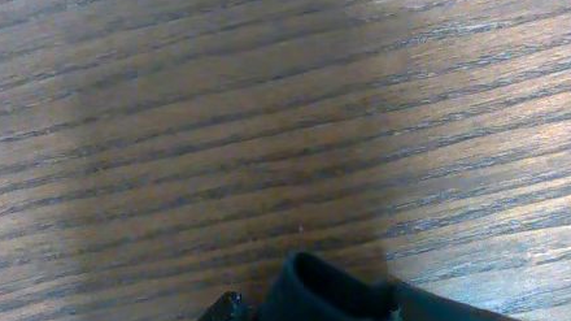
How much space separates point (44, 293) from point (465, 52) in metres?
0.112

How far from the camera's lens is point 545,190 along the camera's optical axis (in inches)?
3.76

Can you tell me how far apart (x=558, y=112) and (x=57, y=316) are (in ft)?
0.415

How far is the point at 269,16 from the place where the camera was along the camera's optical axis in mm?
97

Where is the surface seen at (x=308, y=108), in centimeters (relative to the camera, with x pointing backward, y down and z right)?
(-9.7, -1.2, 0.5)

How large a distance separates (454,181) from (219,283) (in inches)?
2.34

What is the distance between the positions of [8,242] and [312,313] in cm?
7.2

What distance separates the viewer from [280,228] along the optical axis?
9.8 centimetres

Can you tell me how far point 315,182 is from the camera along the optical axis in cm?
9.7

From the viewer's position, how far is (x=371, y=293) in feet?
0.314

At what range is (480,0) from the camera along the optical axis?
0.312 feet

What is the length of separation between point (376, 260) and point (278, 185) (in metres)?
0.029

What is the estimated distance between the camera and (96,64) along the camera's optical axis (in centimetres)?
9.8

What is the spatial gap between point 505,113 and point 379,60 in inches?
1.26

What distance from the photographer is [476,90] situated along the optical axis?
0.096 m

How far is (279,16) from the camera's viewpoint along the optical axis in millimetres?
97

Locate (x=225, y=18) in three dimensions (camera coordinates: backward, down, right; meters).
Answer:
(-0.097, -0.032, -0.014)

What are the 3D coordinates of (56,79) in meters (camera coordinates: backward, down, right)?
(-0.099, -0.018, -0.052)
